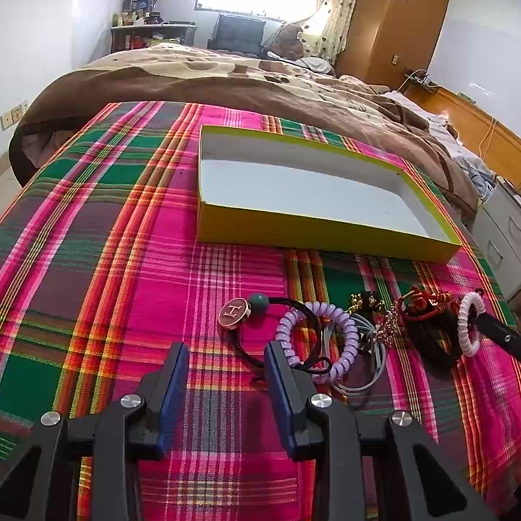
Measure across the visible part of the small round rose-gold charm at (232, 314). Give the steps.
Actual size: about 2.0 cm
Opposite edges: (220, 325), (247, 301)
Size in the image = sqrt((247 - 220)^2 + (325 - 301)^2) = 36 px
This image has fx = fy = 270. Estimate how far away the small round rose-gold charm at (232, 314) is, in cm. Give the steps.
Depth = focal length * actual size / size in the image = 270 * 2.0 / 36 = 15.0 cm
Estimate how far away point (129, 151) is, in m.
0.26
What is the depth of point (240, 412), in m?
0.13
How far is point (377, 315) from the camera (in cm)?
17.9
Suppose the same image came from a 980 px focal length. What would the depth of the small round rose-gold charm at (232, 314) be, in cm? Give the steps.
Depth = focal length * actual size / size in the image = 980 * 2.0 / 36 = 54.4 cm
